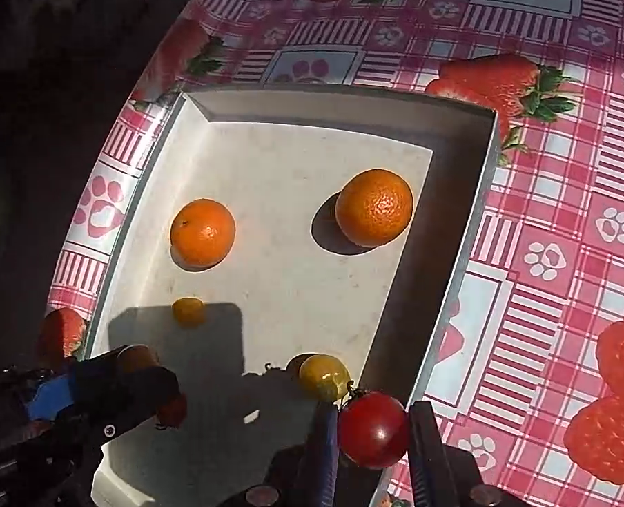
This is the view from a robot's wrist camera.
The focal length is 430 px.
What's the distance from my viewpoint to the spot at 255,138? Reply in plain English.
Answer:
The camera is 27.8 cm from the spot at 255,138.
whats closer to the camera the spot at 481,144 or the spot at 133,436
Reply in plain English.
Answer:
The spot at 481,144.
which one is more distant the spot at 187,78 or the spot at 569,385
Reply in plain English.
Answer:
The spot at 187,78 is the farther one.
The spot at 288,107 — depth? Reply in plain English.
Answer:
The spot at 288,107 sits about 25.5 cm away.
Does the gap between the lens and the spot at 510,483 exceed 30 cm? Write 1 for yes and 0 for no.
Answer:
0
Give the 3D distance separating the spot at 255,138 and the spot at 481,144. Reply in plain English.
Answer:
About 14.7 cm.
